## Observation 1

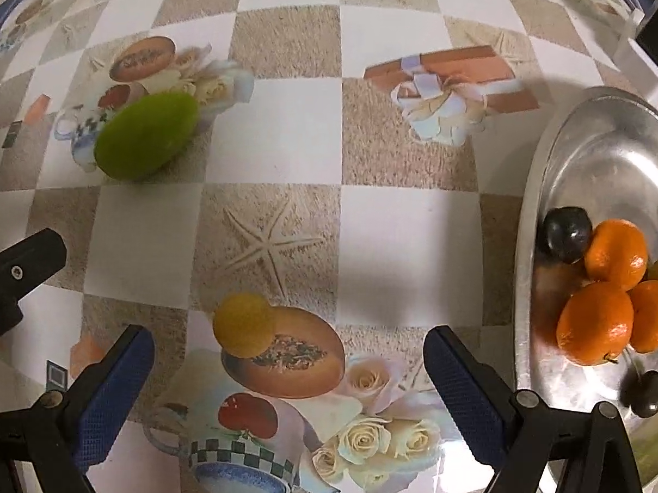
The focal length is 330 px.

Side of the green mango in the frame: left.
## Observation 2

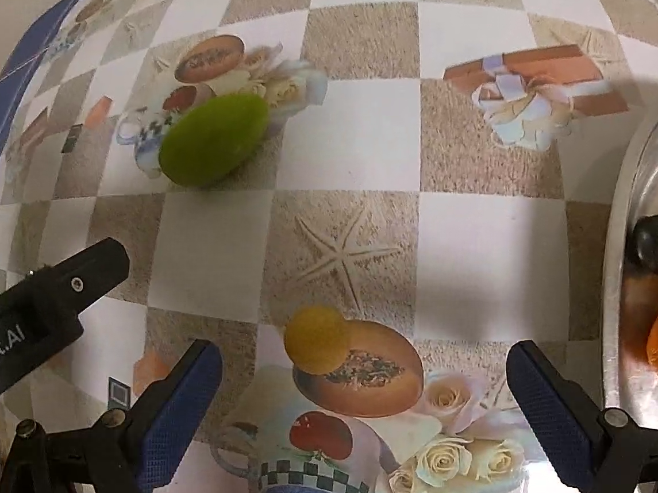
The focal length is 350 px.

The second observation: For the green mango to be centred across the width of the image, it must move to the right.
